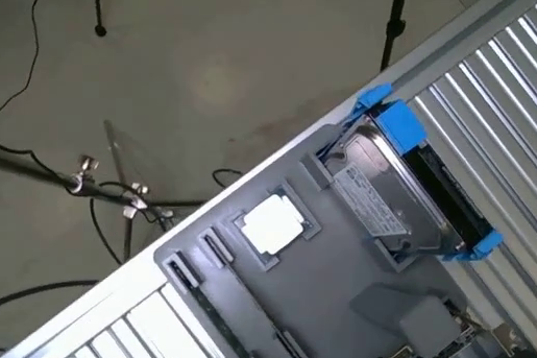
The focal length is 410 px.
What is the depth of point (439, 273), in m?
0.384
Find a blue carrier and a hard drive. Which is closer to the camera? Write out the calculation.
Blue carrier: at (404, 124), depth: about 23.0 cm
Hard drive: at (381, 198), depth: about 28.2 cm
Comparison: 23.0 < 28.2
Closer: blue carrier
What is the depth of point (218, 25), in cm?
128.1
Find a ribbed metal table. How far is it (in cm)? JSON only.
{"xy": [528, 80], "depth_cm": 41.1}
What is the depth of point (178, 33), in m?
1.272
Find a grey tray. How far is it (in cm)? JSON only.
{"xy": [349, 299], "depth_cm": 37.4}
